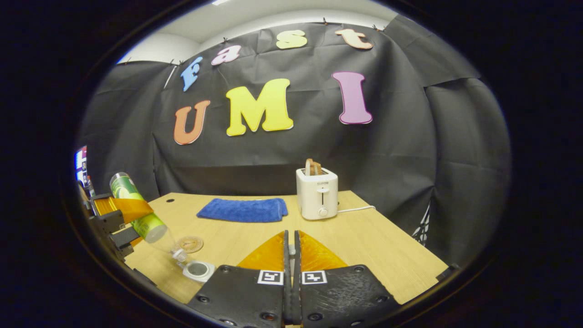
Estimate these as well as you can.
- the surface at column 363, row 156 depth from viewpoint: 61.0 centimetres
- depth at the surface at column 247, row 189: 78.3 centimetres
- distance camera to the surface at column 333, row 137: 61.1 centimetres
